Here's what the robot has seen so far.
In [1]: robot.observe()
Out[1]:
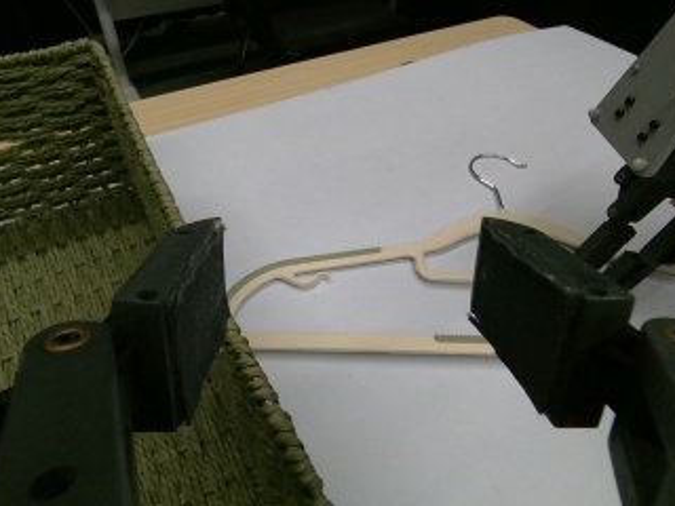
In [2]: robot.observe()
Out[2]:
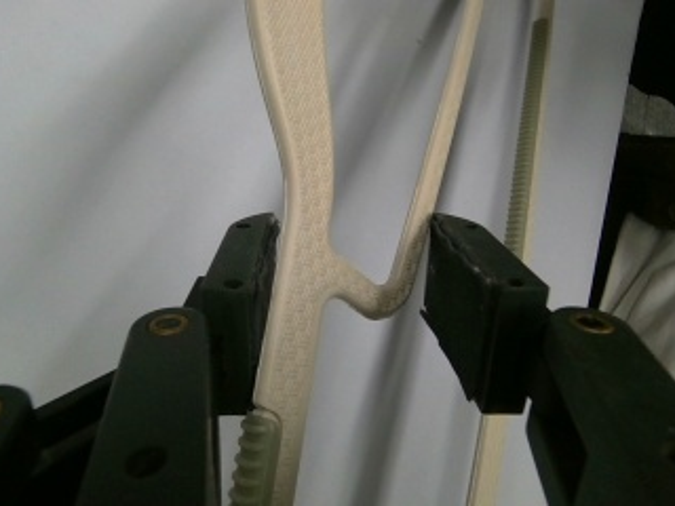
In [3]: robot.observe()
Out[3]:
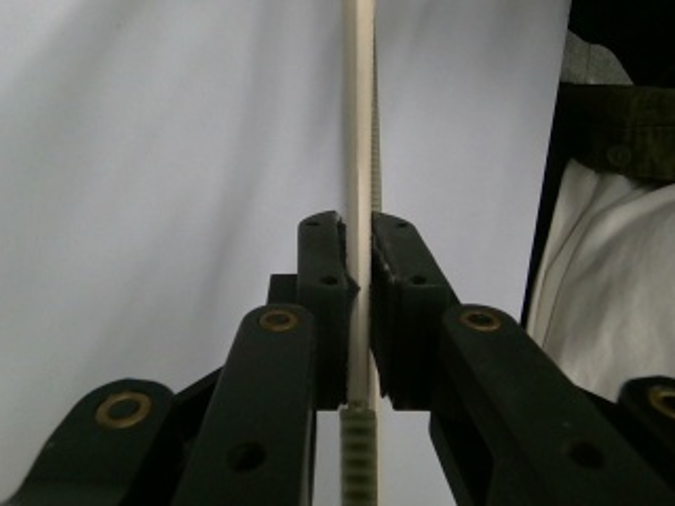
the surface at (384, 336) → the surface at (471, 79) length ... 17.1 cm
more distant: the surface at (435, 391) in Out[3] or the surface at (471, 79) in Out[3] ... the surface at (471, 79) in Out[3]
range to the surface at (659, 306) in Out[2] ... 25.3 cm
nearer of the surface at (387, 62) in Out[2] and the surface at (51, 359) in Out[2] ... the surface at (51, 359) in Out[2]
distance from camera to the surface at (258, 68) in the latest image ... 16.5 cm
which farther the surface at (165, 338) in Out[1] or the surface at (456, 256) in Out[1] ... the surface at (456, 256) in Out[1]
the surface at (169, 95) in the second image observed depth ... 15.9 cm
